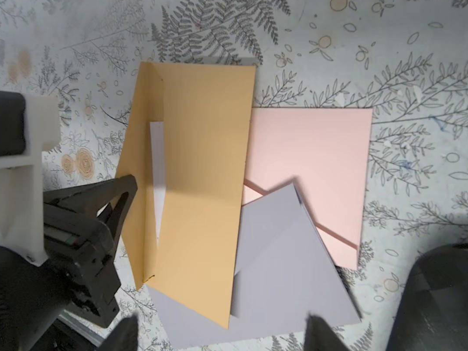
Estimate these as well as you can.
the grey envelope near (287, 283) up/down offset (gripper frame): down 4.2 inches
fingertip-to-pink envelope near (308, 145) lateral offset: right 2.6 inches
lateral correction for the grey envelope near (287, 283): right
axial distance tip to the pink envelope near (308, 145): 5.8 inches
